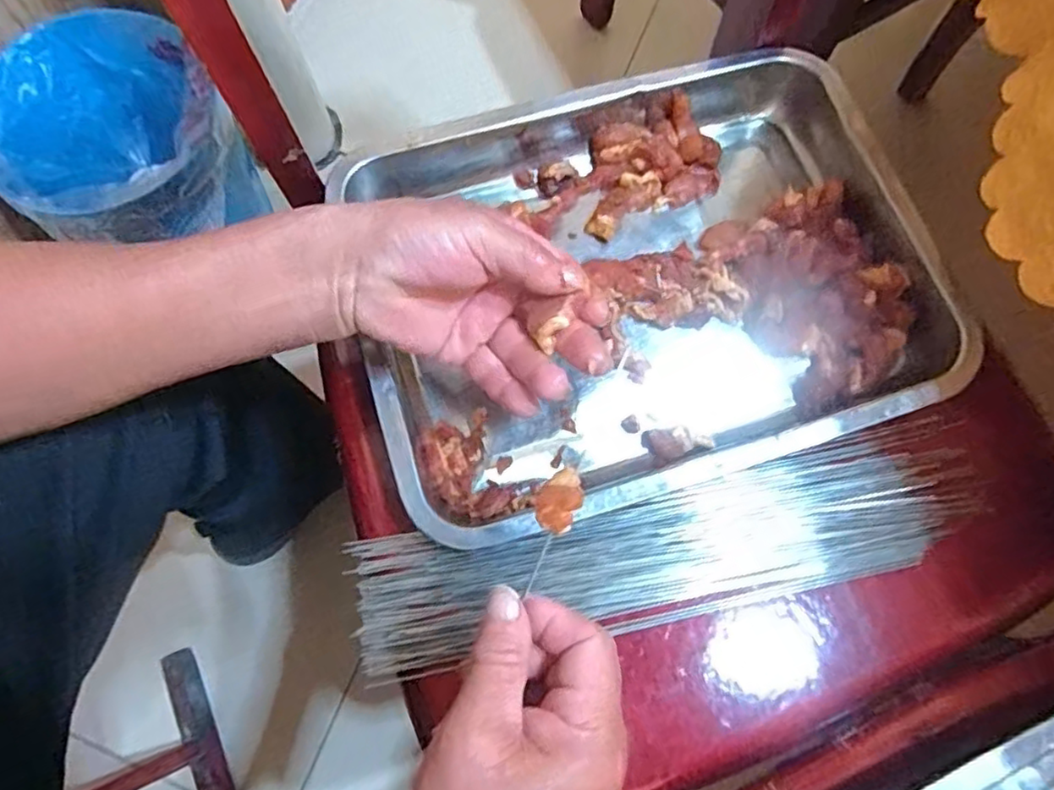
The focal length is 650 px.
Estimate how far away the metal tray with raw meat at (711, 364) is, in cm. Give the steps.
Edges: (367, 381), (919, 211)
Actual size ≈ 36.3 cm
Size in the image = √((919 − 367)² + (381 − 211)²) = 578 px
Distance = focal length × actual size / size in the image = 650 × 36.3 / 578 = 40.8 cm
